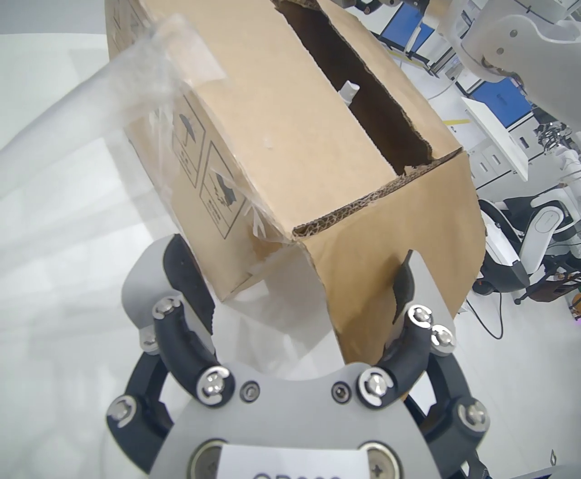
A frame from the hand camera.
Input: The white cap at pixel x=349, y=90 or pixel x=437, y=336: which one is farther away from the camera?
Output: white cap at pixel x=349, y=90
Input: Pixel x=95, y=236 or pixel x=81, y=36: which one is farther away from the camera?
Output: pixel x=81, y=36
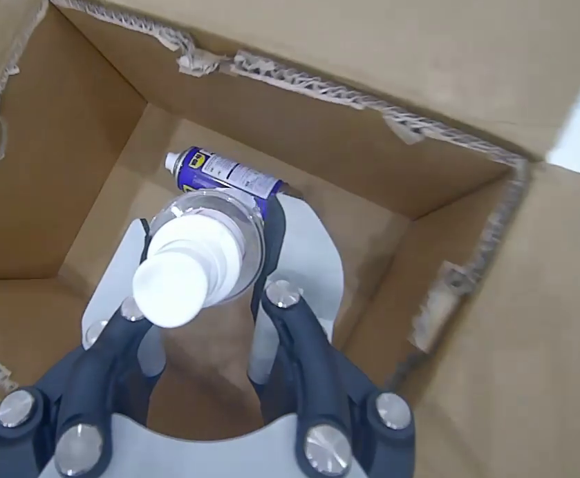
Input: The white cap at pixel x=194, y=256 or the blue spray can at pixel x=224, y=176: which one is farther away from the camera?
Output: blue spray can
Input: Pixel x=422, y=266 or pixel x=122, y=82: which one is farther away from the camera?
Output: pixel x=122, y=82
